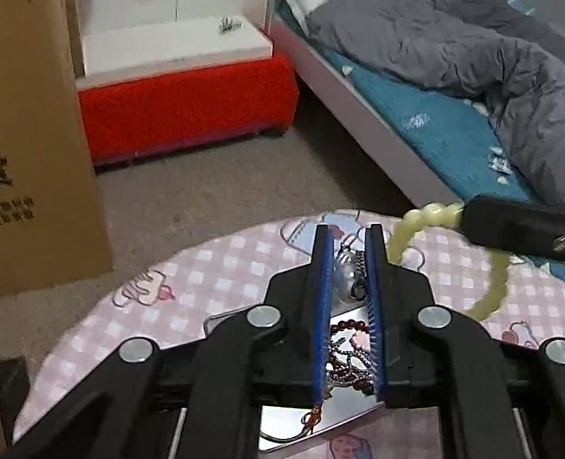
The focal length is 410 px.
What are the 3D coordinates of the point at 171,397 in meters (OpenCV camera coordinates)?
(-0.023, 0.034, 0.076)

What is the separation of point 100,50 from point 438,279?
4.118 feet

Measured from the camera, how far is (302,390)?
2.94 inches

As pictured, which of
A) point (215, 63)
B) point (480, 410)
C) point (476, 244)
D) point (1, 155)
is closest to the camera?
point (480, 410)

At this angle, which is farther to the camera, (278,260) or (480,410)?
(278,260)

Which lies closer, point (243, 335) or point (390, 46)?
point (243, 335)

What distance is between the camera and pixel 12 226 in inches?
34.26

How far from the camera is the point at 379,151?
3.648 feet

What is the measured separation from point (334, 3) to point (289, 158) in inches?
23.02

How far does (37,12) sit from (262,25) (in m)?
1.125

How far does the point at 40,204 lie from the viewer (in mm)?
875

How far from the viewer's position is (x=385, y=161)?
3.625 ft

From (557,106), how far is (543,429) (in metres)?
1.003

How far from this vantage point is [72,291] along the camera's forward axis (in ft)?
3.563

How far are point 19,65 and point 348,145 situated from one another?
1.243 m

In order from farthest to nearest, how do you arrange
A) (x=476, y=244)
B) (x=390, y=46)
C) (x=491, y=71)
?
1. (x=390, y=46)
2. (x=491, y=71)
3. (x=476, y=244)

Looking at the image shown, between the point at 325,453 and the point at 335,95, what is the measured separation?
1129 millimetres

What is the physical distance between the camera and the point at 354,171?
149.1 cm

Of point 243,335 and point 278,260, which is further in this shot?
point 278,260

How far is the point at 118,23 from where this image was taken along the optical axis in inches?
50.25

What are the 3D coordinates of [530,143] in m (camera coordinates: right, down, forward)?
(0.590, -0.186, 0.848)

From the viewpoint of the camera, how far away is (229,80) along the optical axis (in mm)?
1257

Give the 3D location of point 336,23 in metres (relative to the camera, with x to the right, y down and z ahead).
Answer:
(0.163, -0.659, 1.209)
